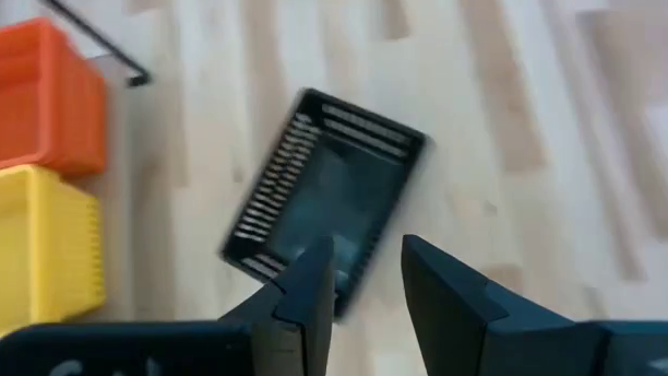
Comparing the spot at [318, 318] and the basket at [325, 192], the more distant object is the basket at [325, 192].
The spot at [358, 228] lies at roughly 31.8 cm from the camera.
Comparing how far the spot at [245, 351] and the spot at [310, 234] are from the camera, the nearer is the spot at [245, 351].
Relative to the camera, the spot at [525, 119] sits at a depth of 31.5 cm.
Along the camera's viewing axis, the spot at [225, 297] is 32.5 cm out.
